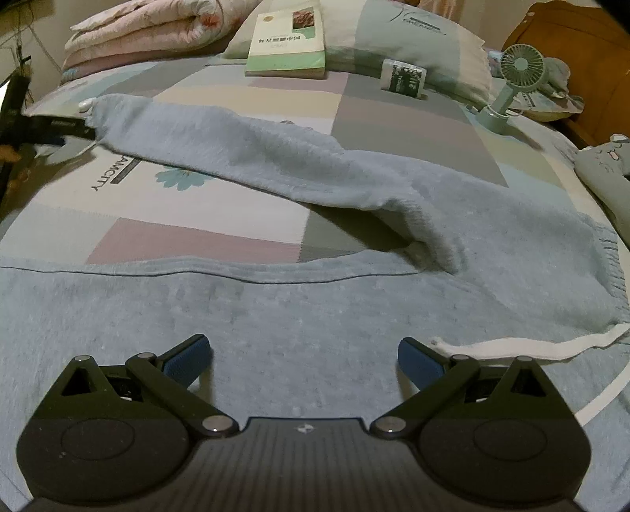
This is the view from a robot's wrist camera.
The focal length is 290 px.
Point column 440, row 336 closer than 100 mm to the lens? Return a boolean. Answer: False
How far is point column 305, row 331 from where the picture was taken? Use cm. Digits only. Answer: 16.7
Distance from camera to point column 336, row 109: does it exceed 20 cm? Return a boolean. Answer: True
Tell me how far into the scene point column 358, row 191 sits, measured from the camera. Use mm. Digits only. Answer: 208
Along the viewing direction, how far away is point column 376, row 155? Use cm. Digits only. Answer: 26.3
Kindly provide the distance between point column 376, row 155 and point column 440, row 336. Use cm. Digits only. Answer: 18.2
